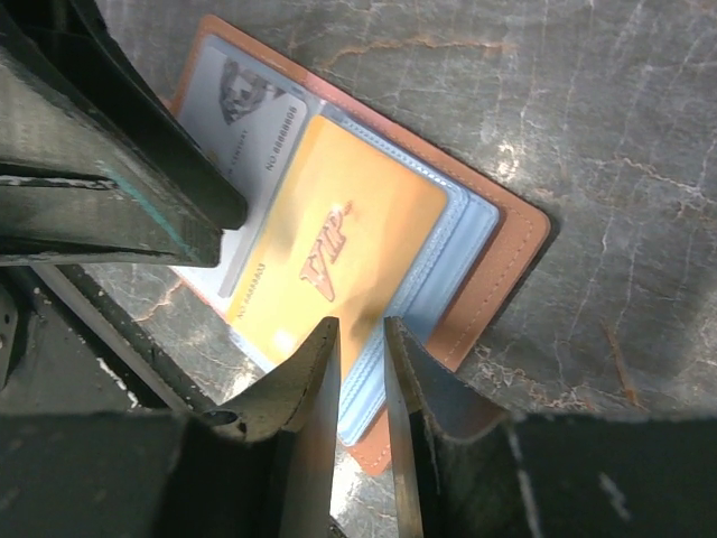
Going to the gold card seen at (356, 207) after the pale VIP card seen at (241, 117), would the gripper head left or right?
right

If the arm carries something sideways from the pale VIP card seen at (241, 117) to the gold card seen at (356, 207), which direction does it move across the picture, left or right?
right

